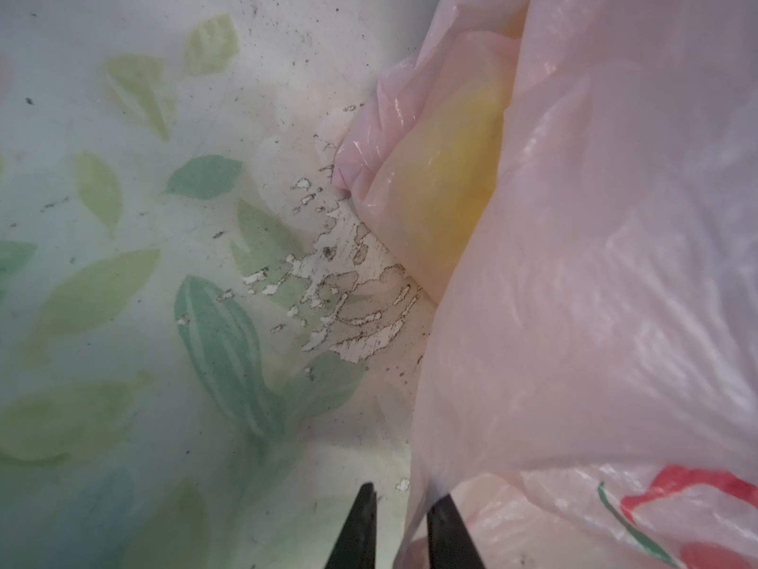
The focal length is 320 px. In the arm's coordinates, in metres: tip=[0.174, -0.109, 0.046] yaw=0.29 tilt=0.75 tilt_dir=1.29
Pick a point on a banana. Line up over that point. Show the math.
Banana: at (449, 181)
Going straight down, the gripper lands at: (348, 456)
Gap right in the image ≈ 0.015 m
Gap up in the image ≈ 0.094 m
Image right, in the arm's axes = (cos(yaw), sin(yaw)) = (cos(0.29), sin(0.29)) = (0.958, 0.286)
Image up, in the arm's axes = (-sin(yaw), cos(yaw)) = (-0.286, 0.958)
Move = gap right × image right + gap up × image up = 0.015 × (0.958, 0.286) + 0.094 × (-0.286, 0.958) = (-0.013, 0.094) m
Target = tip + move = (0.174, -0.109) + (-0.013, 0.094) = (0.161, -0.015) m
Length of the move = √((-0.013)² + 0.094²) = 0.095 m
Lined up already (within 0.02 m)? 0.095 ≥ 0.02, so no
